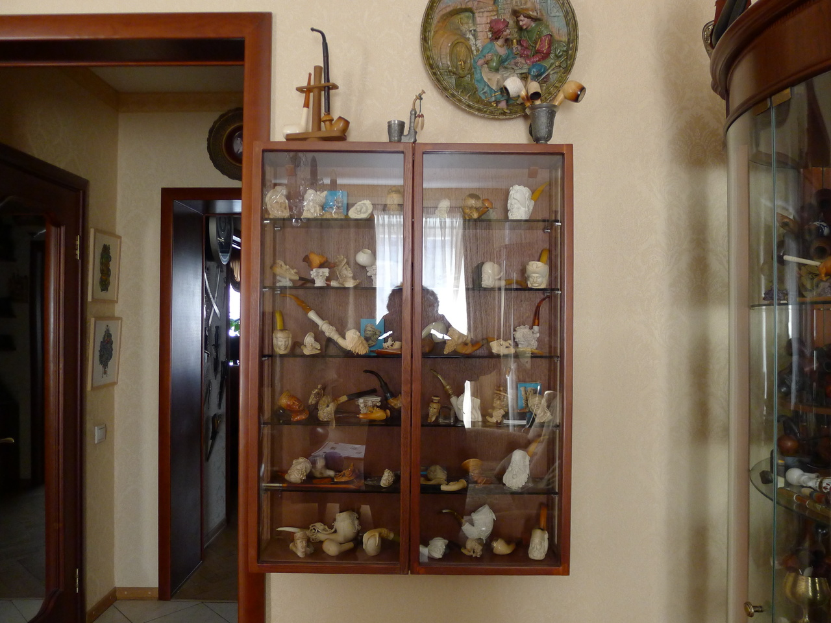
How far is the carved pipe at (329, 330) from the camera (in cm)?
121.5
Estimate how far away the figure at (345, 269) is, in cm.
113.5
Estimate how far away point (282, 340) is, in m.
1.181
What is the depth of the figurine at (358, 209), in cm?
113.5
